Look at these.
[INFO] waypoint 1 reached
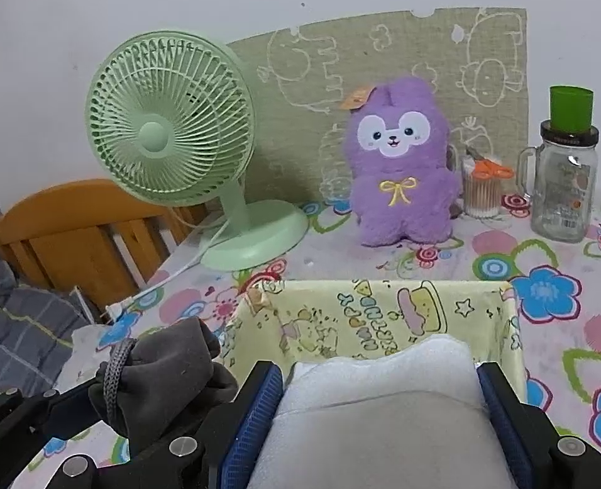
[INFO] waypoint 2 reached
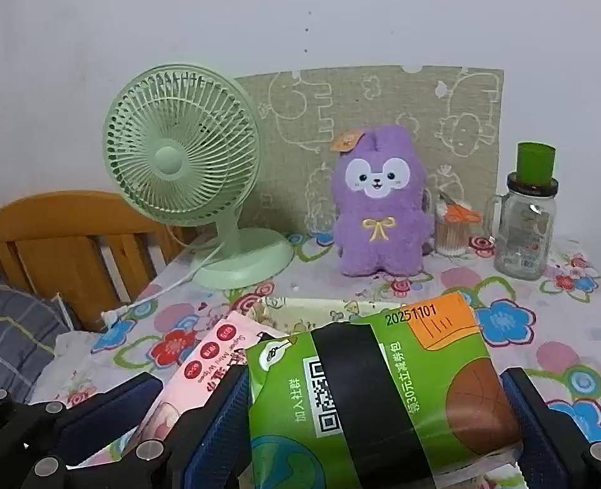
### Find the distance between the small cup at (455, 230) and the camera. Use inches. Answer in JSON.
{"result_in": 21.3}

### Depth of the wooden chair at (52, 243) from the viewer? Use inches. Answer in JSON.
{"result_in": 34.6}

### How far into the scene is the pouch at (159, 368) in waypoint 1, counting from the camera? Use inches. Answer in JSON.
{"result_in": 5.1}

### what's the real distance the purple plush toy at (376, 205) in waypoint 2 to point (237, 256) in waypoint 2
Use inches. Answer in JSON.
{"result_in": 9.2}

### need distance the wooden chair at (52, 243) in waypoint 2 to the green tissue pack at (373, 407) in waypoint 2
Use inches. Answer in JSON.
{"result_in": 41.0}

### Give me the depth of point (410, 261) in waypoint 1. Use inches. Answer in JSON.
{"result_in": 17.5}

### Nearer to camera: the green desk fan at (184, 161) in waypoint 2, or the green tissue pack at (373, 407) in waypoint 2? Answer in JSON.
{"result": "green tissue pack"}

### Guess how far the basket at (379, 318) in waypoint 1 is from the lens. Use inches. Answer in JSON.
{"result_in": 11.0}

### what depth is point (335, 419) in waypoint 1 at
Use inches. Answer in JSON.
{"result_in": 3.5}

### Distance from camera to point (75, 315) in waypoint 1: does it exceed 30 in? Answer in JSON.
{"result": true}

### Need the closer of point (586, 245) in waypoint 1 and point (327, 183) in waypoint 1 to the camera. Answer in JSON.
{"result": "point (586, 245) in waypoint 1"}

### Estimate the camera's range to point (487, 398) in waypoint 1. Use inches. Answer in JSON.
{"result_in": 3.5}

